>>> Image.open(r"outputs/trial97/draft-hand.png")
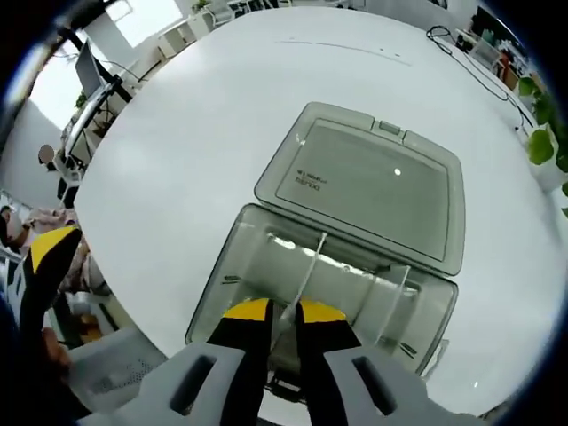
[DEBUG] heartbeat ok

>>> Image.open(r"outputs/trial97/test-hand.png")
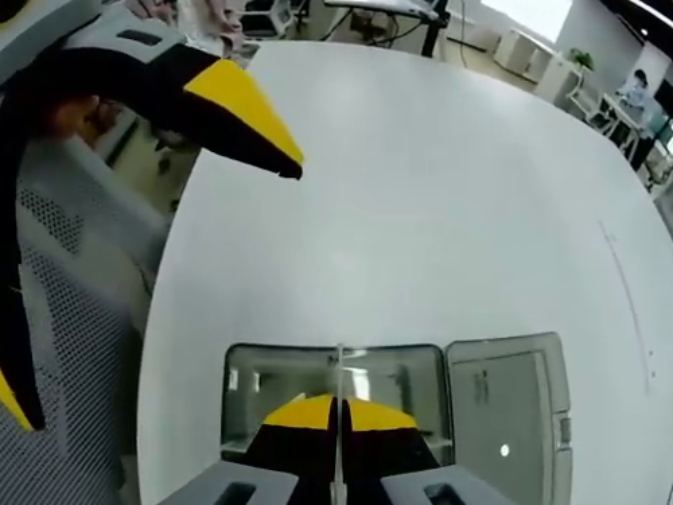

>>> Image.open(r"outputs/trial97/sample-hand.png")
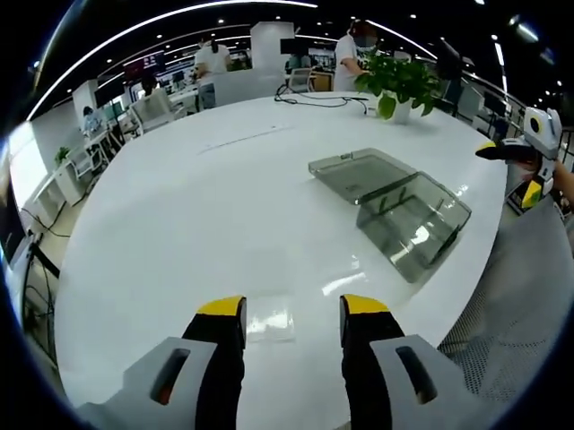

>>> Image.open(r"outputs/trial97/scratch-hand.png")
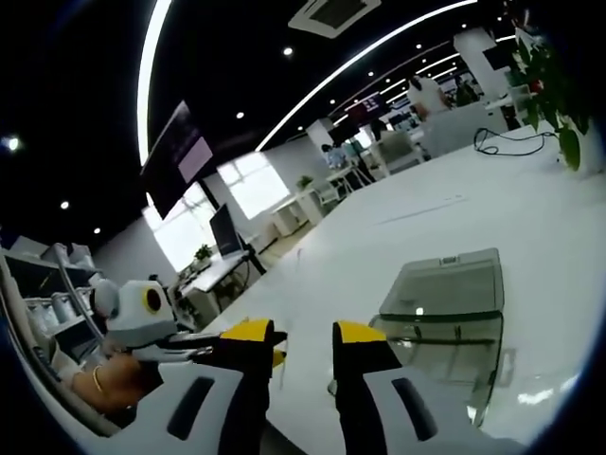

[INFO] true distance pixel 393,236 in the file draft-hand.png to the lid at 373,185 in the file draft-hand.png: 4.1 centimeters
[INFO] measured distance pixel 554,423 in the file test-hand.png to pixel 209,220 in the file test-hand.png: 32.3 centimeters
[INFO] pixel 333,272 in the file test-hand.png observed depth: 21.1 centimeters
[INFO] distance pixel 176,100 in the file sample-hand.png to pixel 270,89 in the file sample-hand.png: 178.3 centimeters
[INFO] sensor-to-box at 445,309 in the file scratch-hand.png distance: 17.5 centimeters
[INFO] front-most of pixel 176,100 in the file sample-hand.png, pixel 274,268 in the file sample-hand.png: pixel 274,268 in the file sample-hand.png
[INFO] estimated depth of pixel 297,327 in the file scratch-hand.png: 37.0 centimeters
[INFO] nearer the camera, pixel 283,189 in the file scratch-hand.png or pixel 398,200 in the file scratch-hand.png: pixel 398,200 in the file scratch-hand.png
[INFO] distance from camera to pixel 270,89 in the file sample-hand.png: 99.0 centimeters
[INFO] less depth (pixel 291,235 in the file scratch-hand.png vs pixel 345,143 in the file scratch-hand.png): pixel 345,143 in the file scratch-hand.png
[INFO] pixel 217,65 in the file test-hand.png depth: 7.4 centimeters
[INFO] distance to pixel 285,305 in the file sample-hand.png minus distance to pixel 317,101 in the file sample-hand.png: -63.2 centimeters
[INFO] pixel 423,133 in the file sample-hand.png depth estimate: 55.6 centimeters
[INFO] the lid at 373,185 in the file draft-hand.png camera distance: 12.8 centimeters
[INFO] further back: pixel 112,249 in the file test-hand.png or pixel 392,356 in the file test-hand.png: pixel 112,249 in the file test-hand.png
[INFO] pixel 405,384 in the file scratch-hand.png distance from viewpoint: 4.7 centimeters
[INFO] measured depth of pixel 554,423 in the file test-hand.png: 13.3 centimeters
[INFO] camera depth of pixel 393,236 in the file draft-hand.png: 11.1 centimeters
